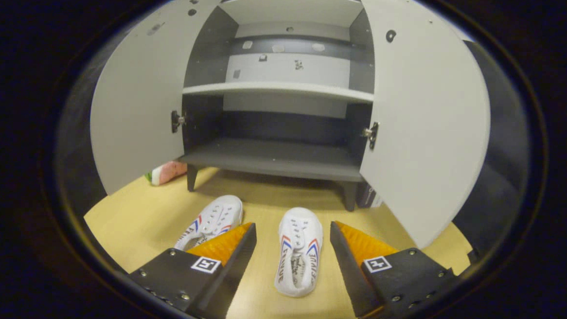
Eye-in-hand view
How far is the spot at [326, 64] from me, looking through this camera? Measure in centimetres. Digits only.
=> 49.6
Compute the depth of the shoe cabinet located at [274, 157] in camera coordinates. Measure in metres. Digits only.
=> 0.434
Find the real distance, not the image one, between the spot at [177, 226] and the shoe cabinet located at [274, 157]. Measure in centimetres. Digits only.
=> 32.7
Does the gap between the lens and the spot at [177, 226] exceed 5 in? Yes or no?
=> yes
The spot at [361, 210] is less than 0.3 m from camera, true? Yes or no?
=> no
